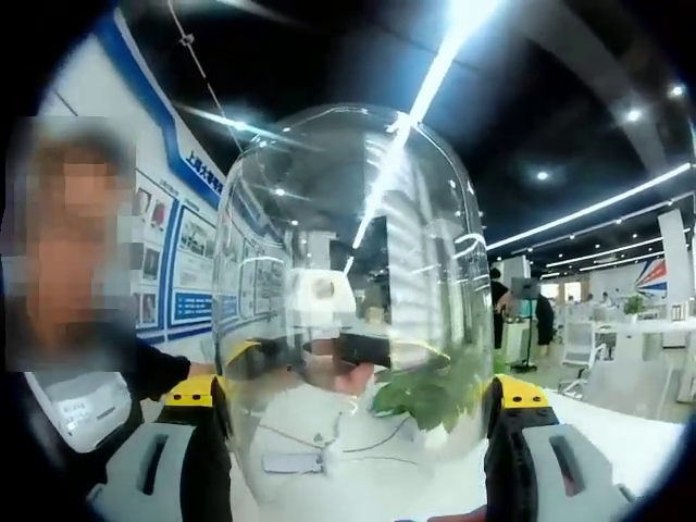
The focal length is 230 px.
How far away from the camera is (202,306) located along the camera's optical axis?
202.4 cm

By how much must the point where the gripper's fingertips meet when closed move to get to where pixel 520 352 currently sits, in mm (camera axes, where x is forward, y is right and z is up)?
(2774, 2683, -1351)

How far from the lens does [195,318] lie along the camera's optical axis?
6.090 feet

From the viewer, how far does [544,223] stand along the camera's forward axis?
2.984m

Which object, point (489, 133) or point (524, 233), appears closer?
point (489, 133)

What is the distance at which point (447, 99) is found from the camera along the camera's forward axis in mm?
1554

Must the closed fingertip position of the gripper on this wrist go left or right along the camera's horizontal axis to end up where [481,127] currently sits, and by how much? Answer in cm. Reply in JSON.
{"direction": "right", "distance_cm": 125.9}

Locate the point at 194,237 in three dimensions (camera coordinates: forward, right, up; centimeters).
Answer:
(183.1, -160.0, 29.7)

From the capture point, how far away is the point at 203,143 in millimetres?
1699

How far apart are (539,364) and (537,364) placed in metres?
0.042

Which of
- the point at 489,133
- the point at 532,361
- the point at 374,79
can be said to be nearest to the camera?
the point at 374,79

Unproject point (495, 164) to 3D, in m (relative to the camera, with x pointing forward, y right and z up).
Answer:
(2.233, 1.688, 1.260)

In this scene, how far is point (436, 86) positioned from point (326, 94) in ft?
3.295

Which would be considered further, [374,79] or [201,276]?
[201,276]

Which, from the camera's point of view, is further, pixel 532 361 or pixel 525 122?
pixel 532 361

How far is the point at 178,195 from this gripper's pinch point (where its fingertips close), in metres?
2.189

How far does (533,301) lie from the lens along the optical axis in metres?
2.798

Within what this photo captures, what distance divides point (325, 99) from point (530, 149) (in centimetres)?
225.9

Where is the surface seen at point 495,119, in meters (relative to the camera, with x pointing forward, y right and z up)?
(1.598, 1.358, 1.463)

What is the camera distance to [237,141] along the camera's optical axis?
210.4 cm

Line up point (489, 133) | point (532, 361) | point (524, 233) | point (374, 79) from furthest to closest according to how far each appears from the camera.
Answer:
point (524, 233)
point (532, 361)
point (489, 133)
point (374, 79)

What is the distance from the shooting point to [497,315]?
3.073m

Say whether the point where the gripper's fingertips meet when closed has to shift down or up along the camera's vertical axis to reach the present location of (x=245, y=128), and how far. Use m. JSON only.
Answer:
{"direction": "up", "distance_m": 1.292}

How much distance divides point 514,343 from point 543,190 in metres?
2.439

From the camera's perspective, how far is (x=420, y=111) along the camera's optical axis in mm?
1493

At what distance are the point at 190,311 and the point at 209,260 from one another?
25.11 inches

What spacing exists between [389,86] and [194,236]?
227.6 centimetres
